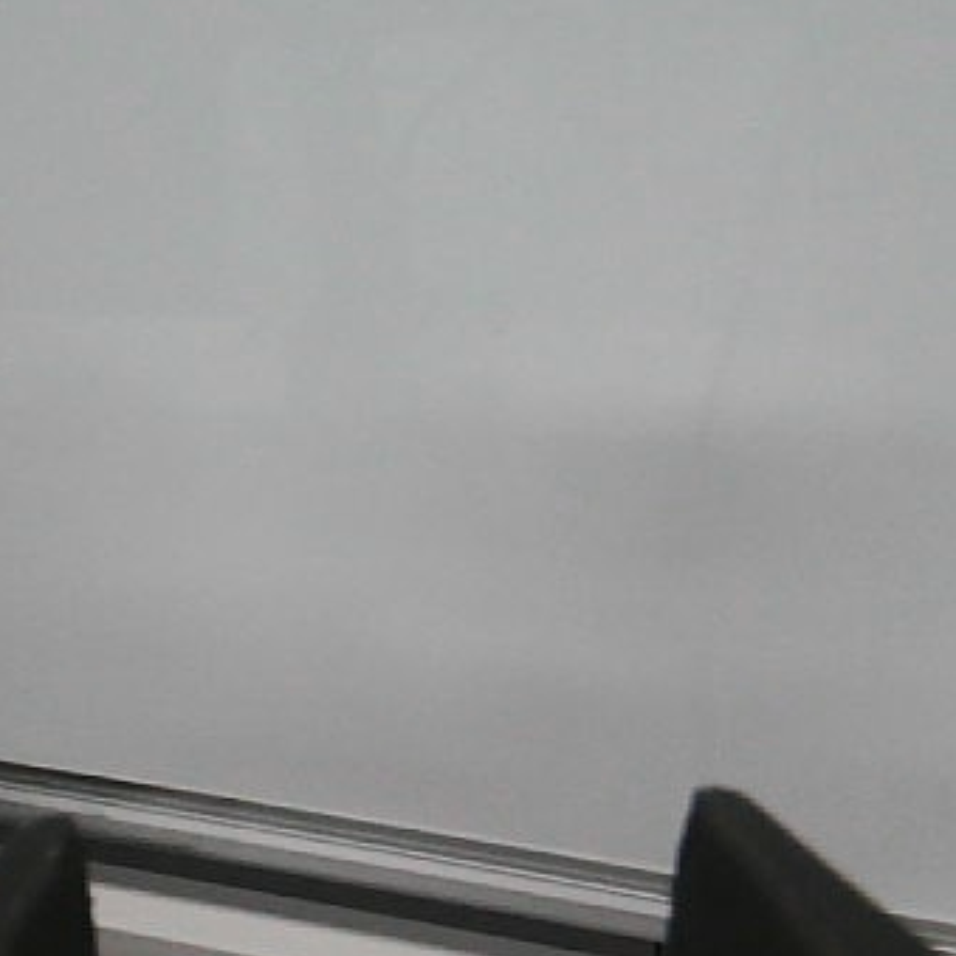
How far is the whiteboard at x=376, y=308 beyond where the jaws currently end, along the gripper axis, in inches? 5.5 inches from the fingertips.
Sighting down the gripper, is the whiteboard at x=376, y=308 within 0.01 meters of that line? Nope
